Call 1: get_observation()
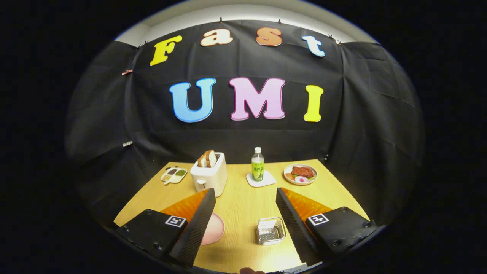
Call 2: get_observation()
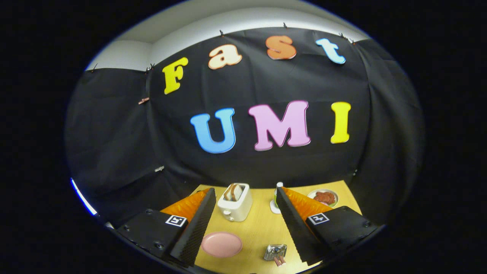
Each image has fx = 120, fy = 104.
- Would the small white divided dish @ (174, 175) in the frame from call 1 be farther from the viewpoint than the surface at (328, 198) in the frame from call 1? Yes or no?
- Yes
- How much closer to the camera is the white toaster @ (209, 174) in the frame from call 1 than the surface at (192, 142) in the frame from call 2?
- 0.371 metres
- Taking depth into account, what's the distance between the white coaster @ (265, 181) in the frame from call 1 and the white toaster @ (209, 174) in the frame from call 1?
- 0.300 metres
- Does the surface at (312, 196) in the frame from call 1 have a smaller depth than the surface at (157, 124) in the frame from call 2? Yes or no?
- Yes
